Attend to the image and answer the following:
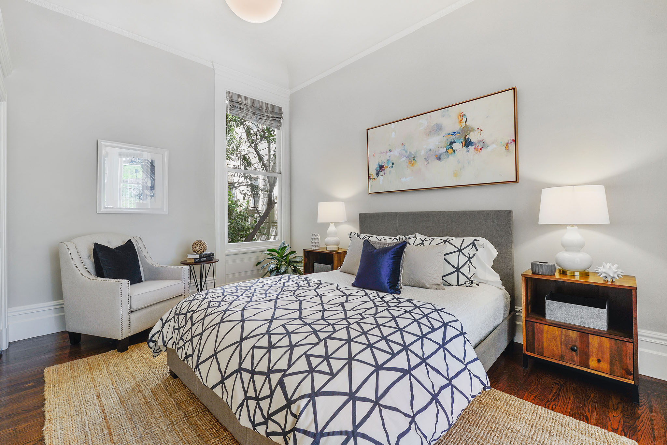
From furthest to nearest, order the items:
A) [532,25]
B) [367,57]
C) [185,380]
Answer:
1. [367,57]
2. [532,25]
3. [185,380]

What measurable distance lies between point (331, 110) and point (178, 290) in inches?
111

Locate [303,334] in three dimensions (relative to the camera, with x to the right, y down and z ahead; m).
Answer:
(-0.13, 0.48, 1.32)

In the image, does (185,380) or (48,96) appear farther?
(48,96)

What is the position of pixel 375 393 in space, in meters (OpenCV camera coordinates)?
(0.14, 0.58, 1.05)

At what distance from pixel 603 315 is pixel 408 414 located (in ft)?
5.18

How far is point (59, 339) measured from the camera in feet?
8.78

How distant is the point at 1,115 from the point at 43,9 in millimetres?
1152

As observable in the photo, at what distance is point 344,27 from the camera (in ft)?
11.6

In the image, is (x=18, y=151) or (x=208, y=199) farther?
(x=208, y=199)

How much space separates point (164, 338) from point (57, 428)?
582 millimetres

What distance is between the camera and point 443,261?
91.4 inches

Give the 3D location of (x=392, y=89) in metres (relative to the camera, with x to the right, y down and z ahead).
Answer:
(0.65, -1.45, 3.38)

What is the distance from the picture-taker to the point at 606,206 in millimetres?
2004

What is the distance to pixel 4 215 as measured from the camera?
246 cm

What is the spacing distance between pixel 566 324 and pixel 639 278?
2.04ft

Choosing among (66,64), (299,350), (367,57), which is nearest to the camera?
(299,350)

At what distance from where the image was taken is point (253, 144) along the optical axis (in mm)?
4348

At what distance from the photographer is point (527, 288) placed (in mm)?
2148

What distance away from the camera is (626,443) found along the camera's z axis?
4.61ft

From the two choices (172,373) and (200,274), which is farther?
(200,274)

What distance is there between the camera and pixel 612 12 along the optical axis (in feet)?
6.92

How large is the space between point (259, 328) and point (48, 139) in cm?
293
